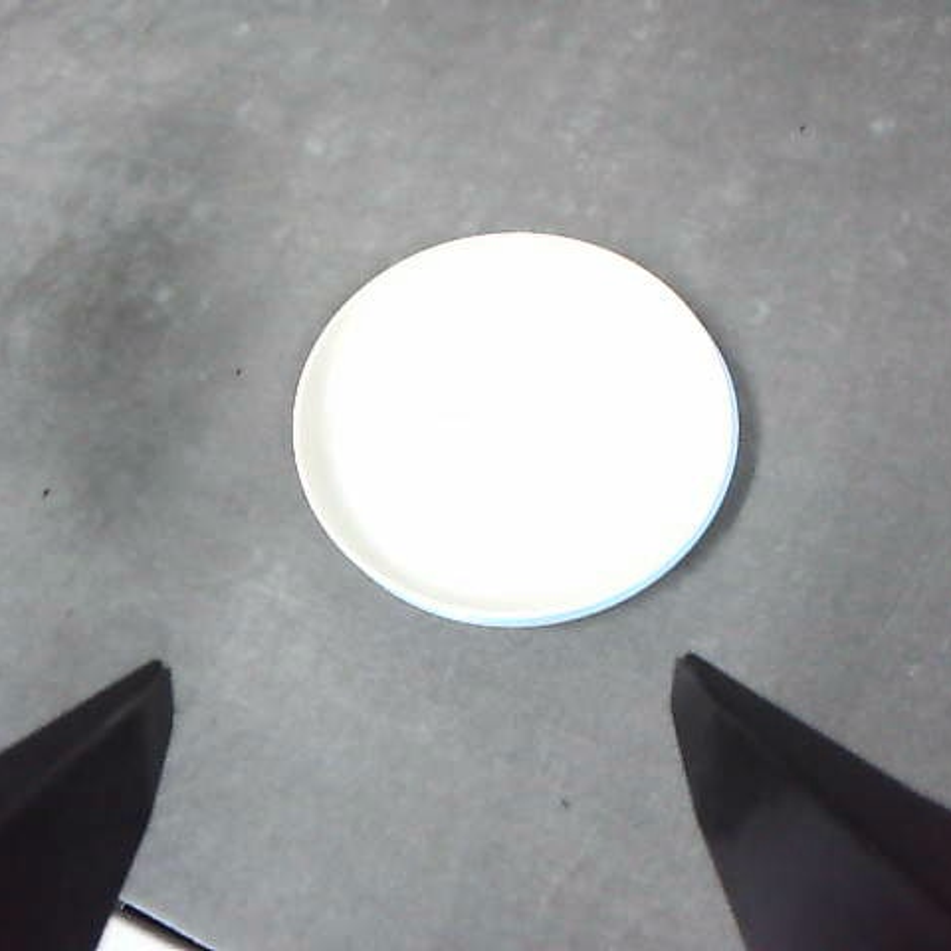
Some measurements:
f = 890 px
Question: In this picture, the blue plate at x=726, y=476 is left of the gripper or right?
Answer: right

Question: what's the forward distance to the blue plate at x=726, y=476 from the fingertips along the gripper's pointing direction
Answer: 26.2 centimeters

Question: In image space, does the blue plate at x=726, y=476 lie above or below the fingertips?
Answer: above

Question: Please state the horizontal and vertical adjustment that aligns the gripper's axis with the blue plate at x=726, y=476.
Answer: right: 13.4 centimeters, then down: 7.2 centimeters

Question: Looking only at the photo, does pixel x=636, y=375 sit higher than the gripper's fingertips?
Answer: yes

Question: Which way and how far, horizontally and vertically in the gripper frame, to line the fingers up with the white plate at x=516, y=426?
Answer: right: 4.7 centimeters, then down: 6.7 centimeters

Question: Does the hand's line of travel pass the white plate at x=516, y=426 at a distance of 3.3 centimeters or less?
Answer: no

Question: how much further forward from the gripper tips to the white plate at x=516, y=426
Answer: 31.8 centimeters

